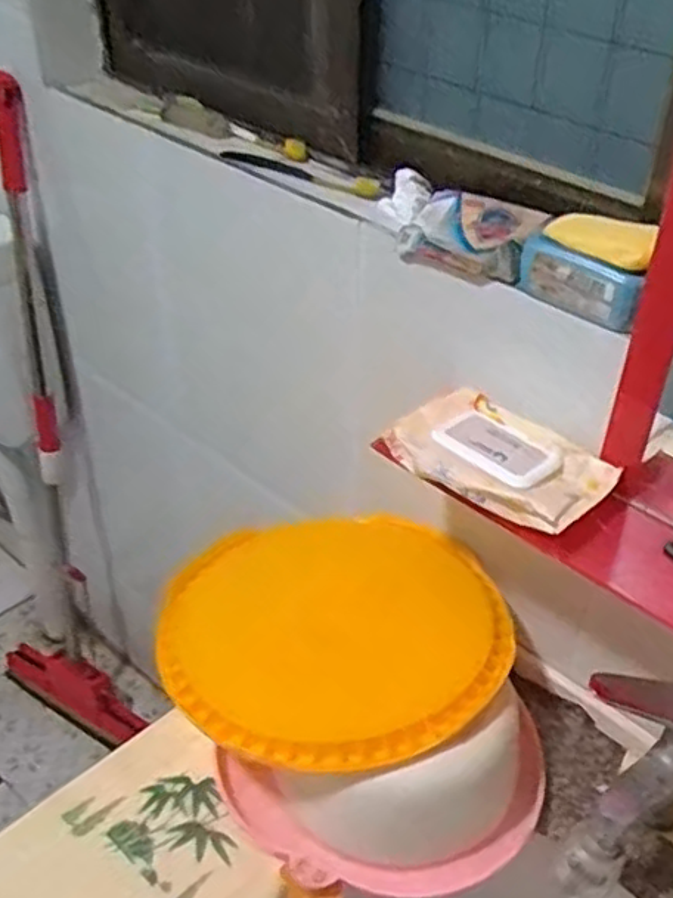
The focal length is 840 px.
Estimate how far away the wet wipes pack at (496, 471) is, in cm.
66.2
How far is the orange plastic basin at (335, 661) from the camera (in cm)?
74.2
